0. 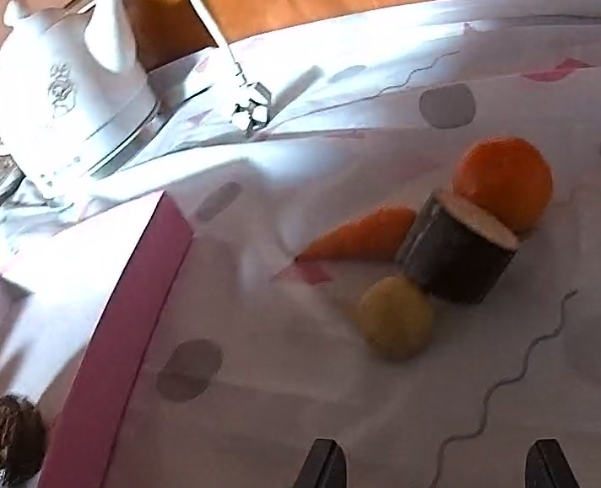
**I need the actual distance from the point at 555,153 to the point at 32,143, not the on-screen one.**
0.422 m

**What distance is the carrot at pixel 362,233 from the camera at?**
0.207 m

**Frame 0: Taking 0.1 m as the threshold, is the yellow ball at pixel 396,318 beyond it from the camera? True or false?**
True

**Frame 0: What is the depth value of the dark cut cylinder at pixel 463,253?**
0.158 m

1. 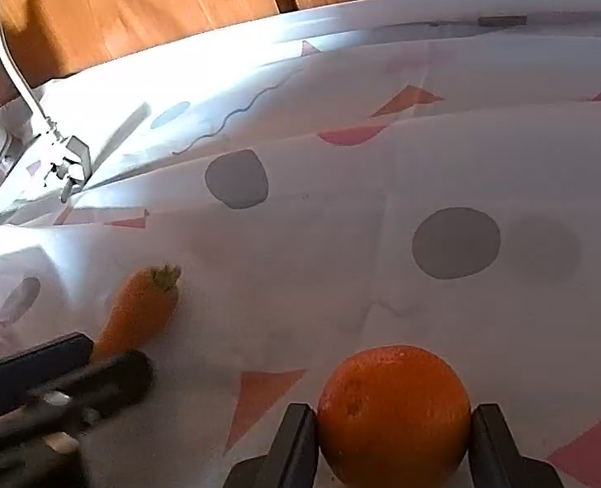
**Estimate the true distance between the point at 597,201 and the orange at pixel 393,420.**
0.113 m

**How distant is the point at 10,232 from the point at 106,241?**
0.095 m

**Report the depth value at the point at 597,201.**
0.156 m

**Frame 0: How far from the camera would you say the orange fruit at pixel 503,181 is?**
0.180 m

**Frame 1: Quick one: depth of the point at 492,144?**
0.170 m

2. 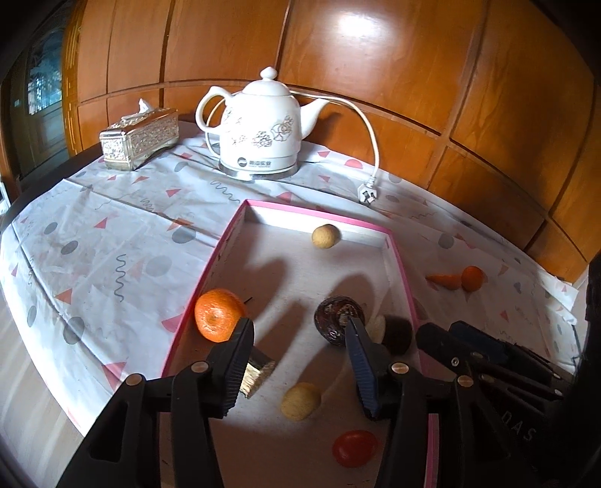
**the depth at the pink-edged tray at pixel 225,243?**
0.222 m

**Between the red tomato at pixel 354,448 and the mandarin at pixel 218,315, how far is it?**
0.131 m

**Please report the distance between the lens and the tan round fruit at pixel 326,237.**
0.254 m

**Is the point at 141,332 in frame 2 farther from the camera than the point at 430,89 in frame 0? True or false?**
False

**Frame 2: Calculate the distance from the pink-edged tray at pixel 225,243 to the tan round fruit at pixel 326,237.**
0.109 m

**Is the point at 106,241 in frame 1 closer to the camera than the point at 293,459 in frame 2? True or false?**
False

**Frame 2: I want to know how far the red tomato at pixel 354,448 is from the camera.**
0.110 m

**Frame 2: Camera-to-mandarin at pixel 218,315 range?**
0.151 m

